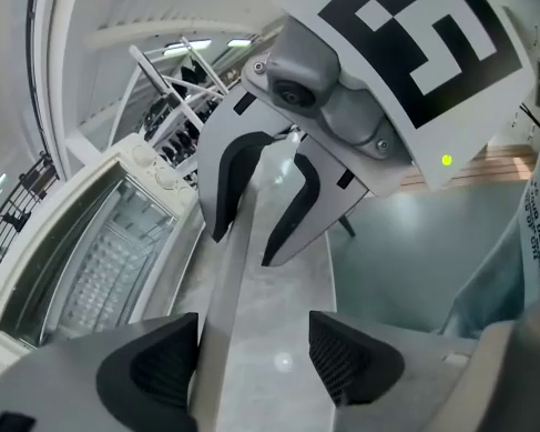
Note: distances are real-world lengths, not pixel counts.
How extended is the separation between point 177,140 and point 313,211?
2.507 meters

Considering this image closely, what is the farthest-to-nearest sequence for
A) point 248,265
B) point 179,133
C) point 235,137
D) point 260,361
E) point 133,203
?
point 179,133 > point 133,203 > point 248,265 > point 260,361 > point 235,137

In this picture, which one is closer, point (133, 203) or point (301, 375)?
point (301, 375)

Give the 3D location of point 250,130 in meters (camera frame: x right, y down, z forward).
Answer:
(-0.013, -0.060, 0.111)

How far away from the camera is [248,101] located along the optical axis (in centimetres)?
10.6

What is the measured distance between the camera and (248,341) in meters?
0.161

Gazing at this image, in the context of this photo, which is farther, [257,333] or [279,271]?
[279,271]

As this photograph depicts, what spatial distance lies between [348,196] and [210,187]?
0.103m

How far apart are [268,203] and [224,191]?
20.4 centimetres

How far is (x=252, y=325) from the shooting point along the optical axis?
0.174 m

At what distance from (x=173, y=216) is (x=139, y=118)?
89.34 inches

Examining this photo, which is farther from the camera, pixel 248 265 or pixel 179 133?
pixel 179 133

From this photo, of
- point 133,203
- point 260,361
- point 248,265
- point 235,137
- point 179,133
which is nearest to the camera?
point 235,137

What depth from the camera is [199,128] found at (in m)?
1.089

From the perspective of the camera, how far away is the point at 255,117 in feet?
0.356

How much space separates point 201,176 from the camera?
4.83 inches

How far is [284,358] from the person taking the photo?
0.132 metres

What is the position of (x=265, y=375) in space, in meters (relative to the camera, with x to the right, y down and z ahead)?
(-0.002, 0.159, 0.125)

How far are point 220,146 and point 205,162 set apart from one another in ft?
0.055

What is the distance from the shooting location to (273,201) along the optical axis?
1.066 ft

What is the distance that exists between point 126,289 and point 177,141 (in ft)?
7.390

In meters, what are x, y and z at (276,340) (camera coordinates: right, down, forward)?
(0.009, 0.130, 0.149)

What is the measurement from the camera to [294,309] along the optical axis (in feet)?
0.543
